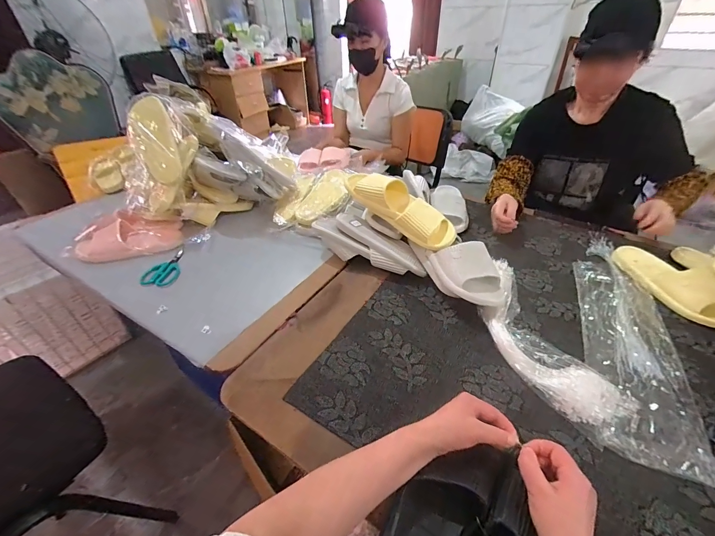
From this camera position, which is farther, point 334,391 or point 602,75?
point 602,75

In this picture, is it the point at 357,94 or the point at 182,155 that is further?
the point at 357,94

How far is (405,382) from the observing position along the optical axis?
57.6 centimetres

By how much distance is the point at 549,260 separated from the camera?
83.9 cm

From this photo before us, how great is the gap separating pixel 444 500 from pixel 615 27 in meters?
1.10

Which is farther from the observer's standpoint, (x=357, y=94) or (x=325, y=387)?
(x=357, y=94)

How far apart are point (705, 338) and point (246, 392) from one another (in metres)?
0.89

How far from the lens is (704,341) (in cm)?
64.3

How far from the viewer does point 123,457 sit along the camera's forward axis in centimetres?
111.6

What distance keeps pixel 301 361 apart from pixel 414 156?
144.0cm

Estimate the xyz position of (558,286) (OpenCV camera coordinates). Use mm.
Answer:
(473, 43, 764)

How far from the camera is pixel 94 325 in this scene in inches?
54.97

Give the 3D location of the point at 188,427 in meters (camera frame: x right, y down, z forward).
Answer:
(-0.644, 0.608, 1.238)

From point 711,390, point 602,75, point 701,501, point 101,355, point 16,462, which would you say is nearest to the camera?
point 701,501

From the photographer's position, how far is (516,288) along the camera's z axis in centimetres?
74.8

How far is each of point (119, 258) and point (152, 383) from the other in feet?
2.49

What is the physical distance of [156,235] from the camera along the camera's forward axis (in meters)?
0.87

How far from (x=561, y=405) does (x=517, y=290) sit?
0.29m

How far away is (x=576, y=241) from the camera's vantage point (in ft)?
2.94

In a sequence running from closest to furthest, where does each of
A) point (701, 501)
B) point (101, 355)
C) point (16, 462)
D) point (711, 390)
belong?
point (701, 501), point (711, 390), point (16, 462), point (101, 355)

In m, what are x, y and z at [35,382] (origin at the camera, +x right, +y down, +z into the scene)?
(-0.969, 0.345, 0.978)

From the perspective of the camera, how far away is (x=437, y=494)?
414 millimetres

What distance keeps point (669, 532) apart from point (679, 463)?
0.323 feet
